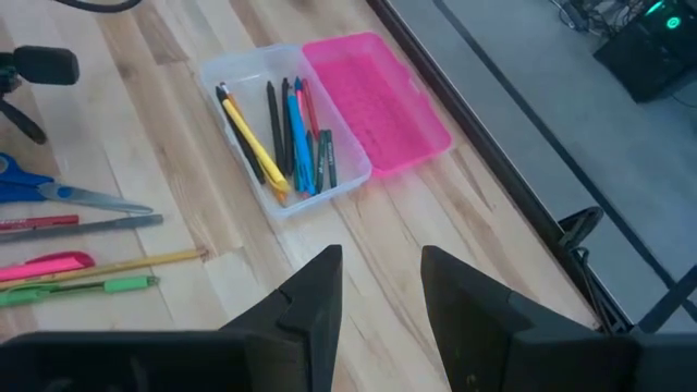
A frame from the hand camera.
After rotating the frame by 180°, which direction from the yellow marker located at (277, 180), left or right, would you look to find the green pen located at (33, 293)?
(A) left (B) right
B

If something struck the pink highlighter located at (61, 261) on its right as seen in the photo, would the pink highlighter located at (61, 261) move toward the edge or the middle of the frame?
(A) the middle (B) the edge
B

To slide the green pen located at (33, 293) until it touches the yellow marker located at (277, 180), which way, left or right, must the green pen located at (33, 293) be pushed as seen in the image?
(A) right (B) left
A

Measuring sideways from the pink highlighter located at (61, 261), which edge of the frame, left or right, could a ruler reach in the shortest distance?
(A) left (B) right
A

